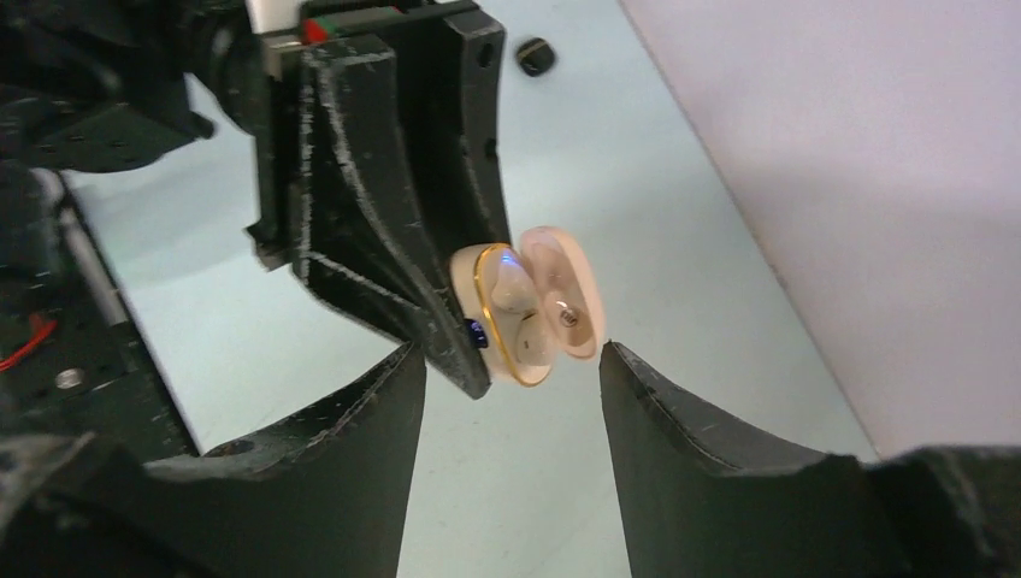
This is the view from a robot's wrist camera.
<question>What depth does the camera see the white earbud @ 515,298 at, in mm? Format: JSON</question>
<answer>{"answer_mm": 172}</answer>
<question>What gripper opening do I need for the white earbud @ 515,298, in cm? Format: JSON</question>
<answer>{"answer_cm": 1.4}</answer>
